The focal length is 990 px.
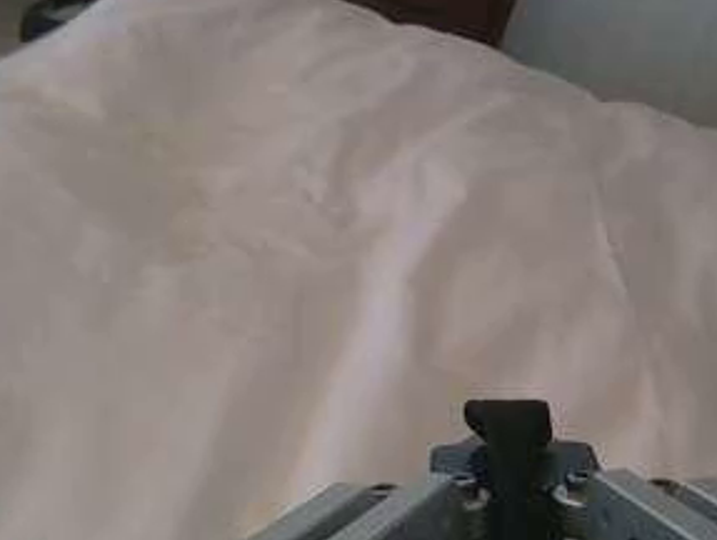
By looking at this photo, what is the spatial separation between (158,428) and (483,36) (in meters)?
2.38

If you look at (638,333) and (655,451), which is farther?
(638,333)

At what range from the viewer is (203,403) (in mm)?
470

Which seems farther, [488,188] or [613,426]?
[488,188]

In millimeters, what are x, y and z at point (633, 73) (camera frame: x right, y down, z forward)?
(907, -646, 3166)

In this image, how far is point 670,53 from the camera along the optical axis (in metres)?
3.12

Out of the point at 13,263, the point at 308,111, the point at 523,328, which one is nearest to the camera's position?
the point at 13,263

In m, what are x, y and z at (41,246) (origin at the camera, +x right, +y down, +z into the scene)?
(-0.163, -0.013, 0.528)

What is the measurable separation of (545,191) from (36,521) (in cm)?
54.2

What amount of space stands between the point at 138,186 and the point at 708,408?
1.260 feet

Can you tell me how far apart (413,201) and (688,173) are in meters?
0.42

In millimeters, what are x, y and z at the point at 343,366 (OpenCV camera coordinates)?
(-7, 51, 531)

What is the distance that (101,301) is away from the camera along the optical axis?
1.684ft

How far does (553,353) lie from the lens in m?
0.59

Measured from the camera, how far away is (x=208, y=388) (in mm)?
481

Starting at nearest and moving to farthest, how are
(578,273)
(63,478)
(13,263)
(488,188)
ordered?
(63,478), (13,263), (578,273), (488,188)

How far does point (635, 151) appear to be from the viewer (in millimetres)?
1043

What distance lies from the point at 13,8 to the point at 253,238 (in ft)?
7.42

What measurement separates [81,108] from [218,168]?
0.10 m

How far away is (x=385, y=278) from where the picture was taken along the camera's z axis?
0.62 meters

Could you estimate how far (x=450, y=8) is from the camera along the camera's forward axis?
264.6cm

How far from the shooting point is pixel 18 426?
421mm

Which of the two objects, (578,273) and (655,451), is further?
(578,273)
